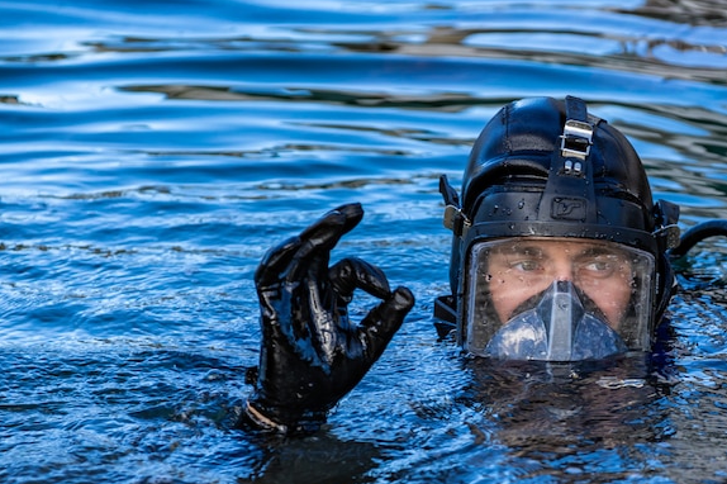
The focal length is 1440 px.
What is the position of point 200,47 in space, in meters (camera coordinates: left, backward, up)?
(0.84, -7.42, 1.00)

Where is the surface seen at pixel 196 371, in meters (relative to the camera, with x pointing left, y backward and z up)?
(0.50, -4.33, -0.39)

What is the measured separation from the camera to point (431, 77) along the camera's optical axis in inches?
279

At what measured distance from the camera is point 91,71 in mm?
7139

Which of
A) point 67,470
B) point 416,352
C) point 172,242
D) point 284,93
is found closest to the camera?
point 67,470

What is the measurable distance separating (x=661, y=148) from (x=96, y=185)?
2402 mm

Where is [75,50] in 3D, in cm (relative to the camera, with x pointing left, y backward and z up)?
(148, -739, 98)

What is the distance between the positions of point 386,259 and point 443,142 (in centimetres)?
116

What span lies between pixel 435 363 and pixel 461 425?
0.41 m

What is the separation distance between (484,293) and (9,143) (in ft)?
9.81

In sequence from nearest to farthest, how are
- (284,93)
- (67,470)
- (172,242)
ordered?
(67,470), (172,242), (284,93)

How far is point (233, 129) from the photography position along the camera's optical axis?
6530 mm

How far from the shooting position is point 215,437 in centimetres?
388

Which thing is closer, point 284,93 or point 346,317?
point 346,317

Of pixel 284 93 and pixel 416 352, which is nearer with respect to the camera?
pixel 416 352

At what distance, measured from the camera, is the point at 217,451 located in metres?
3.80

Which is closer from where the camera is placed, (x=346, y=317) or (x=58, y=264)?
(x=346, y=317)

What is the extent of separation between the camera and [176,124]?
21.6 ft

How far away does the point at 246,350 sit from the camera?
4.51 meters

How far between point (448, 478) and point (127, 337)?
53.5 inches

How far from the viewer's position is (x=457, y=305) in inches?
168

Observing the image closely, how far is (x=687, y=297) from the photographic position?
4.89 meters

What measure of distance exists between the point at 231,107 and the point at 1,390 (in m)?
2.83
